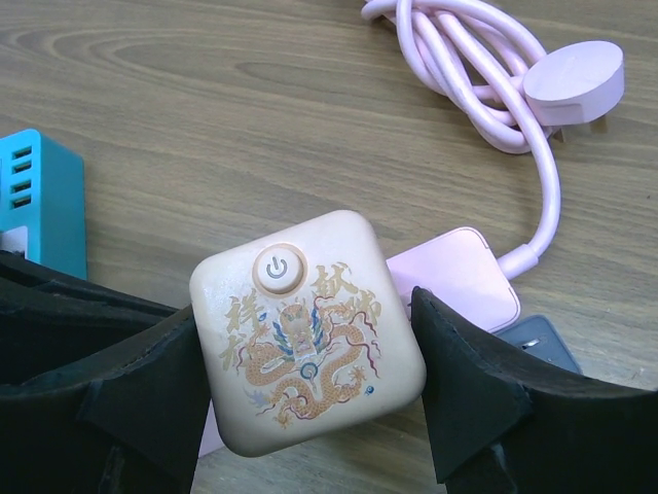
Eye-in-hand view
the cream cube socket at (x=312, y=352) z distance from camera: 119 mm
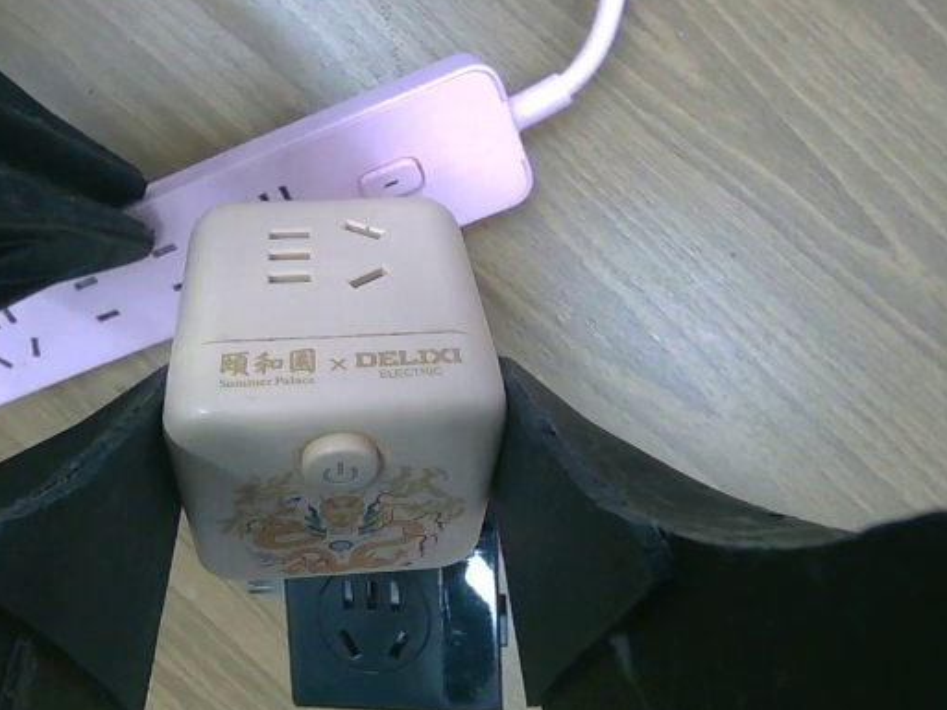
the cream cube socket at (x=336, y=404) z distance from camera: 114 mm
